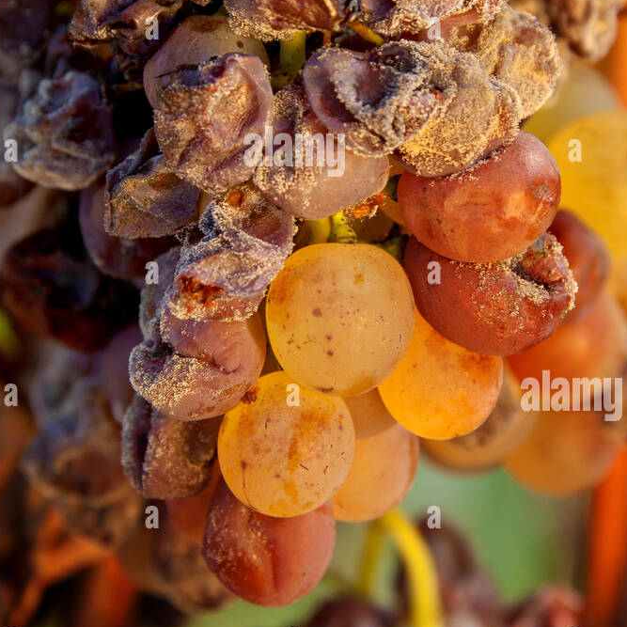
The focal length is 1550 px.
> Depth reading at the sunlit grape at column 484, row 204?
Looks like 6 inches.
> Looking at this photo, what's the depth of the orange grape at column 286, row 446?
The camera is 6 inches from the orange grape at column 286, row 446.
> depth of the grape cluster at column 265, row 118
Roughly 6 inches from the viewpoint.
> Please tell me the depth of the yellow grape at column 339, row 316 as seen from the camera.
Roughly 6 inches.
> Less than 9.4 inches from the camera: is that where the point at column 244, row 125 is? True or false?
True.
> the depth at the point at column 31, row 262?
Around 7 inches.
